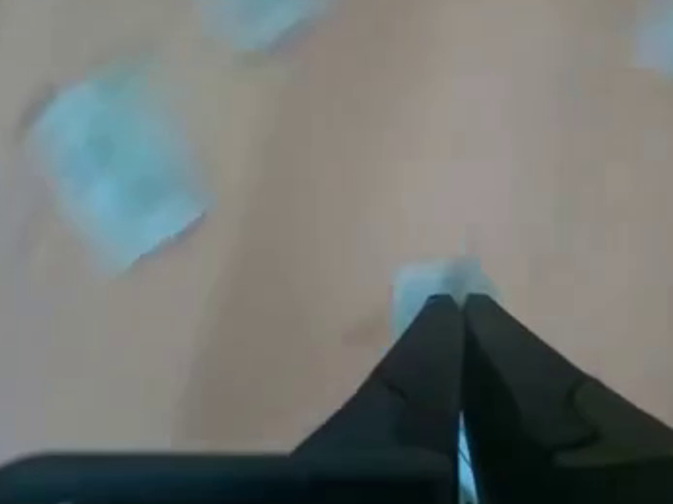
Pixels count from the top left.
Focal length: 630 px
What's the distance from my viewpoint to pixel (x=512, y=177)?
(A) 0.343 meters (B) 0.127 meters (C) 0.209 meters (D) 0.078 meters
(C)
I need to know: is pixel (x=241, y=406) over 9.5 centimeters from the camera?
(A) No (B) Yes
(B)
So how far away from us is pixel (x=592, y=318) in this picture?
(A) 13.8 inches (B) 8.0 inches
(B)
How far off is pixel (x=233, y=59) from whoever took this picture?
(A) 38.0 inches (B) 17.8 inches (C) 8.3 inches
(C)
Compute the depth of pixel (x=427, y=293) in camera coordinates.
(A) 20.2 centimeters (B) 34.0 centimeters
(A)
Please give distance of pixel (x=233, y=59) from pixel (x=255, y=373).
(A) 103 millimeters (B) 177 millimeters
(A)
